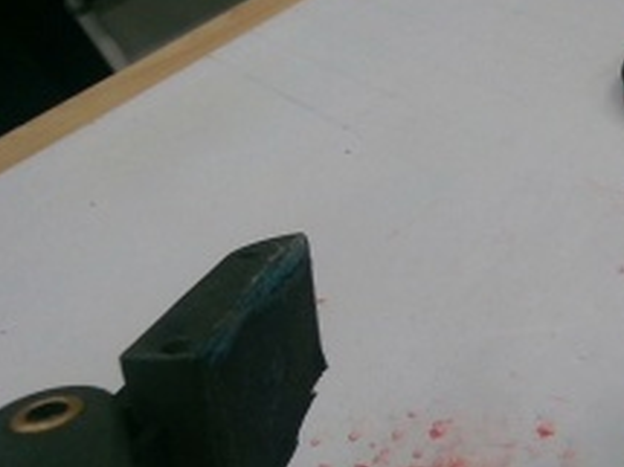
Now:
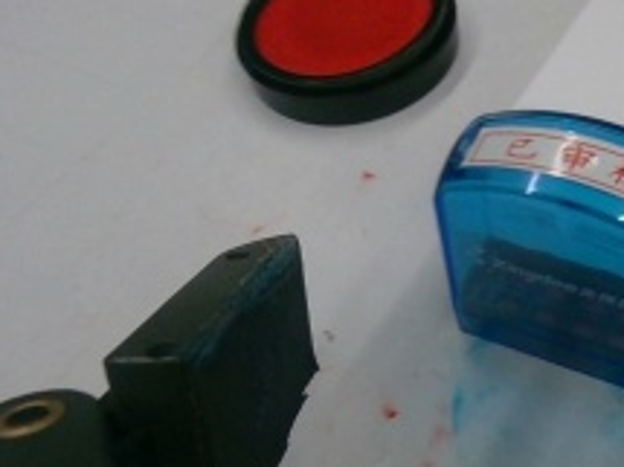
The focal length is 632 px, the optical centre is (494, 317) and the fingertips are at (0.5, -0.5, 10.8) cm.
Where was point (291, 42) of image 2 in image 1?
out of view
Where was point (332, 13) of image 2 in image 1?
out of view
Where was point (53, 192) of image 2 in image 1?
[481, 161]
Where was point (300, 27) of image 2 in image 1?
out of view
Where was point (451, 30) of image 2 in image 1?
out of view
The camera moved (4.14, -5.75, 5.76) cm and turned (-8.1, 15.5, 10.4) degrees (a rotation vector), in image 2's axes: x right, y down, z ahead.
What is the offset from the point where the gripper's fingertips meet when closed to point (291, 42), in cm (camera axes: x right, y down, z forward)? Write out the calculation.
In image 1: out of view, so can't triangulate
Depth by eye ≈ 19.1 cm
Right of the camera = (x - centre x) × depth / focal length = (291 - 494) × 19.1 / 632 = -6.1 cm
Down from the camera = (y - centre y) × depth / focal length = (42 - 317) × 19.1 / 632 = -8.3 cm
Offset = (right, down, depth) - fingertips = (-6.1, -8.3, 19.1) - (0.5, -0.5, 10.8) = (-6.6, -7.8, 8.3) cm
Would closing now pinch that exact spot? no
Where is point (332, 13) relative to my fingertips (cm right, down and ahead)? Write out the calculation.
In image 1: out of view, so can't triangulate
Depth by eye ≈ 19.7 cm
Right of the camera = (x - centre x) × depth / focal length = (332 - 494) × 19.7 / 632 = -5.0 cm
Down from the camera = (y - centre y) × depth / focal length = (13 - 317) × 19.7 / 632 = -9.5 cm
Offset = (right, down, depth) - fingertips = (-5.0, -9.5, 19.7) - (0.5, -0.5, 10.8) = (-5.5, -9.0, 8.9) cm
Would closing now pinch that exact spot? no
